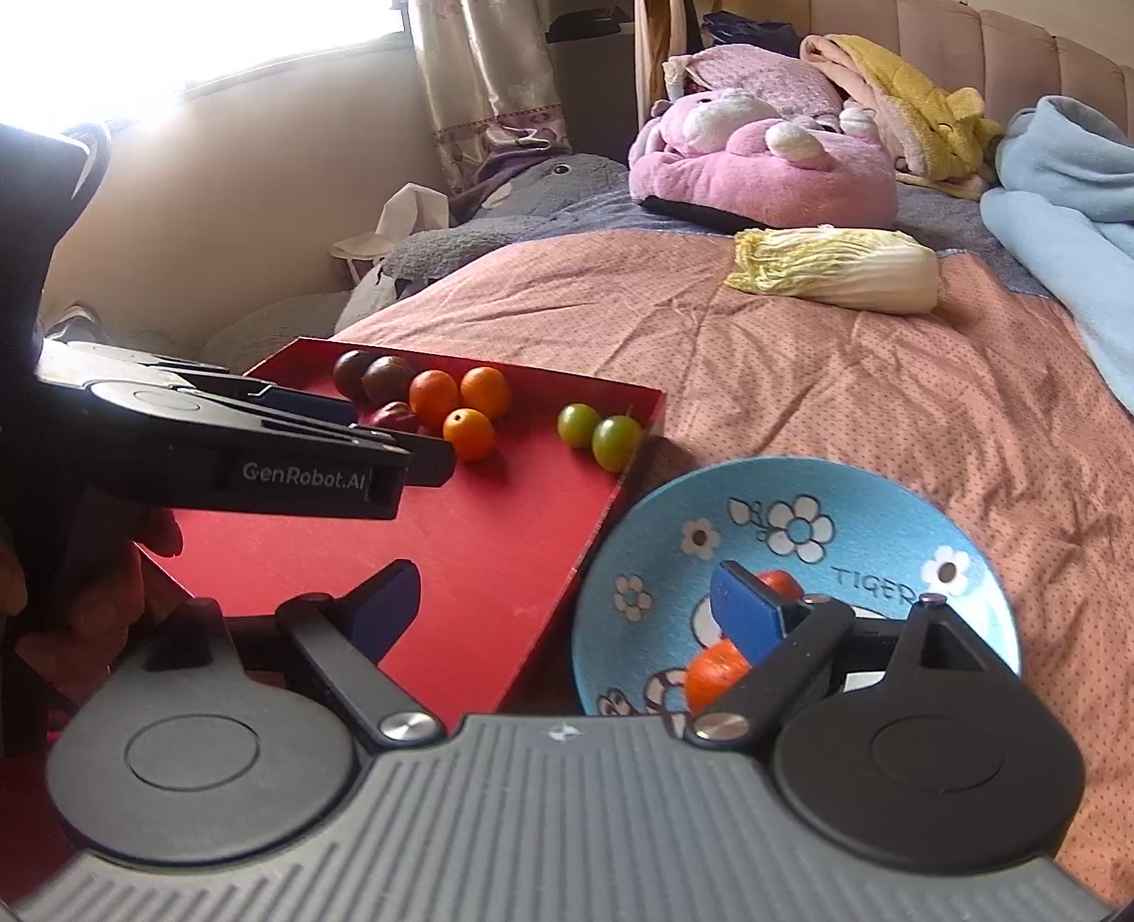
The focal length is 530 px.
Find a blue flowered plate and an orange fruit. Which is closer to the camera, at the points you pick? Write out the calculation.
Blue flowered plate: pixel (856, 539), depth ≈ 24.6 cm
Orange fruit: pixel (486, 391), depth ≈ 33.9 cm
Depths: 24.6 < 33.9
Closer to the camera: blue flowered plate
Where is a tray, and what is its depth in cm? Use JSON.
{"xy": [502, 542], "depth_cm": 27.1}
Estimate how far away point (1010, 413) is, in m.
0.28
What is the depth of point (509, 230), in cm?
98.8
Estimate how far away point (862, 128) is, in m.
0.54
